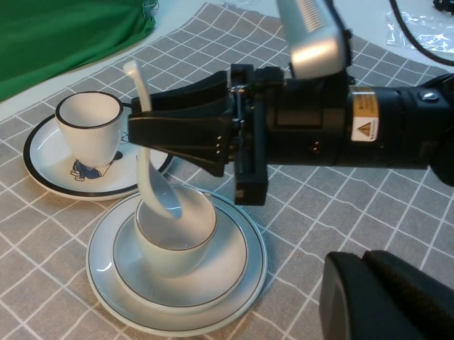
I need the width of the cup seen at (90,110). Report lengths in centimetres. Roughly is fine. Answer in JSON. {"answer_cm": 7}
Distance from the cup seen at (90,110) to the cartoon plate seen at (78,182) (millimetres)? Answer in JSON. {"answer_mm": 90}
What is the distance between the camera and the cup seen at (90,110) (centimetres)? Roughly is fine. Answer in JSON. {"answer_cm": 52}
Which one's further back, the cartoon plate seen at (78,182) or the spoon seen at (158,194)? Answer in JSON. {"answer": "cartoon plate"}
